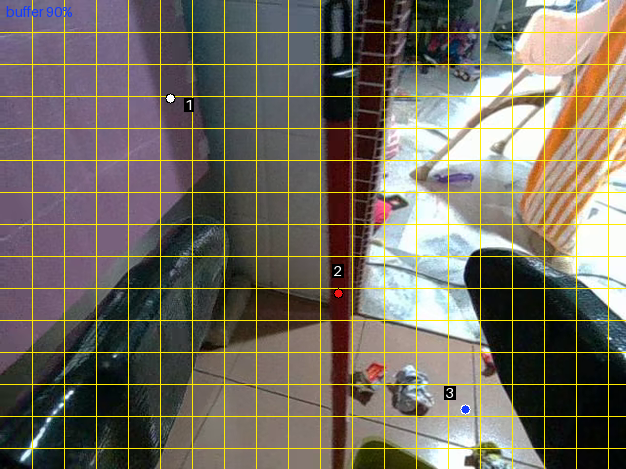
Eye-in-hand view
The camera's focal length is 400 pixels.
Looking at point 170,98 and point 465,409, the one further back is point 465,409.
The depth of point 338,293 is 15.4 inches.
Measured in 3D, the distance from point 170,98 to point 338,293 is 18.3 inches.
